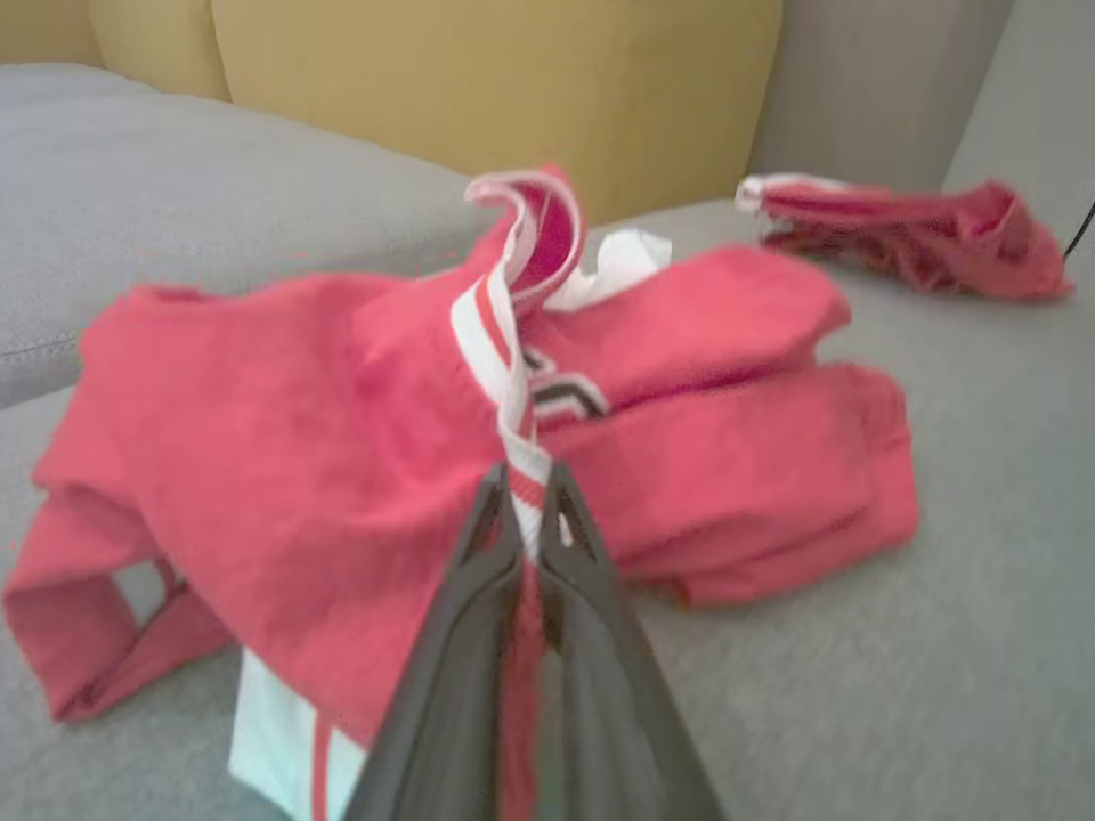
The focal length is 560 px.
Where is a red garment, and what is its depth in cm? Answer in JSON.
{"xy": [294, 414], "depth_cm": 10.4}
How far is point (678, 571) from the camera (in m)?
0.14
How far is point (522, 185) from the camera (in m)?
0.17
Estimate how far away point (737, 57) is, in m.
0.62
